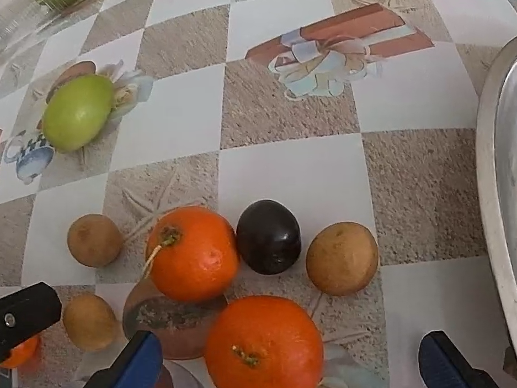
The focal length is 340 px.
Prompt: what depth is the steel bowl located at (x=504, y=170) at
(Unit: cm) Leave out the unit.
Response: 11.5

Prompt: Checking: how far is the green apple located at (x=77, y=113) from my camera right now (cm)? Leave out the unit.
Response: 14.9

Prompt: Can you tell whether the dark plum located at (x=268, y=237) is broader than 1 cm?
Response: Yep.

